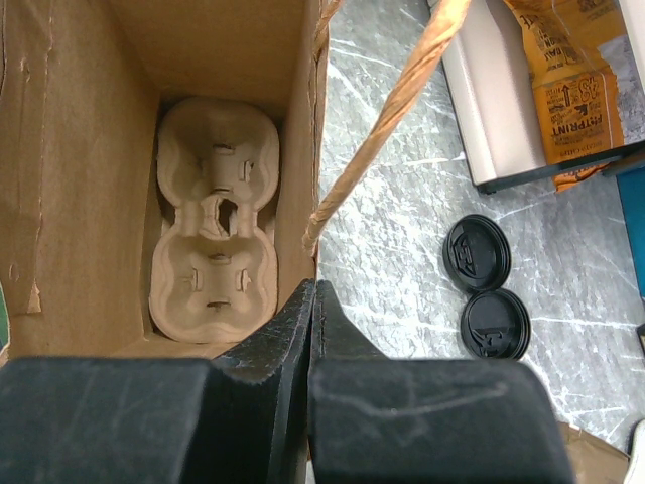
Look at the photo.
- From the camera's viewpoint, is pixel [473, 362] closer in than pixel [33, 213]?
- Yes
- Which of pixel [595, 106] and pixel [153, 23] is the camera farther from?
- I think pixel [595, 106].
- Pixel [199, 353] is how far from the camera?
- That's 0.296 m.
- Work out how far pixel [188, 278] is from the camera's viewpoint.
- The depth is 0.323 m.
